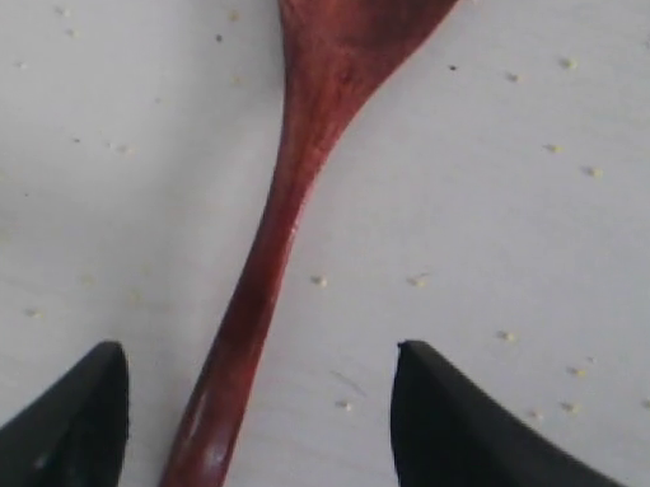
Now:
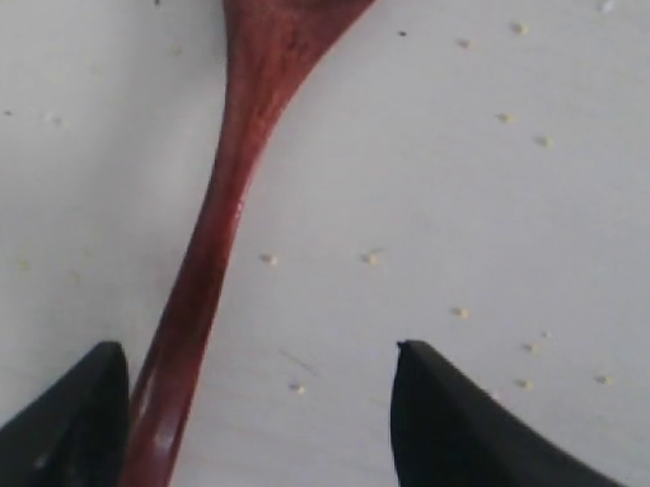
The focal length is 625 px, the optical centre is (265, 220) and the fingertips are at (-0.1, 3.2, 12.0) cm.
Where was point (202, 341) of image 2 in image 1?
[255, 357]
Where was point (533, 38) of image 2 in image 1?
[582, 73]
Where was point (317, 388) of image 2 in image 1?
[363, 406]
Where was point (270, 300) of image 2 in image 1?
[321, 320]
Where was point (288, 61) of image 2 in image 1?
[342, 94]
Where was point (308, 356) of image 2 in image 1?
[355, 376]
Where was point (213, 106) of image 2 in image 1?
[270, 135]
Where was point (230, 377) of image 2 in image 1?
[282, 393]
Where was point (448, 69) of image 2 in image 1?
[497, 101]
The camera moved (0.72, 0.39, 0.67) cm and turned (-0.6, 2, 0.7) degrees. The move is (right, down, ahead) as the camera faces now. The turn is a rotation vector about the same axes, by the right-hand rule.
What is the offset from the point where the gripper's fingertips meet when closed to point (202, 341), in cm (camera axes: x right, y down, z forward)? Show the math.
In image 1: (255, 357)
Lens distortion: small
With the camera's turn undone = (255, 357) rotated by (0.6, -2, -0.7) degrees = (235, 351)
Shift in x = 235 - 202 = 33 px
Pixels from centre = 235 - 265 = -30 px
Depth = (focal length * move right - pixels from centre * move ahead) / shift = (625 * 0.72 - (-30) * 0.67) / 33 = (450 - (-20.1)) / 33 = 470.1 / 33 = 14.2 cm
Right of the camera = (x - centre x) * depth / focal length = (202 - 265) * 14.2 / 625 = -1.4 cm
Down from the camera = (y - centre y) * depth / focal length = (341 - 220) * 14.2 / 625 = 2.7 cm
From the fingertips = (right, down, depth) - fingertips = (-1.4, 2.7, 14.2) - (-0.1, 3.2, 12.0) = (-1.3, -0.5, 2.2) cm
Would closing now pinch that exact spot? no
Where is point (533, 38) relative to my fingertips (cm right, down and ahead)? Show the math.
In image 1: (582, 73)
Lens distortion: small
With the camera's turn undone = (582, 73) rotated by (0.6, -2, -0.7) degrees = (554, 65)
Shift in y = 65 - 38 = 27 px
Pixels from centre = 65 - 220 = -155 px
Depth = (focal length * move down - pixels from centre * move ahead) / shift = (625 * 0.39 - (-155) * 0.67) / 27 = (243.75 - (-103.85)) / 27 = 347.6 / 27 = 12.9 cm
Right of the camera = (x - centre x) * depth / focal length = (533 - 265) * 12.9 / 625 = 5.5 cm
Down from the camera = (y - centre y) * depth / focal length = (38 - 220) * 12.9 / 625 = -3.8 cm
From the fingertips = (right, down, depth) - fingertips = (5.5, -3.8, 12.9) - (-0.1, 3.2, 12.0) = (5.6, -7.0, 0.9) cm
Would closing now pinch that exact spot? no
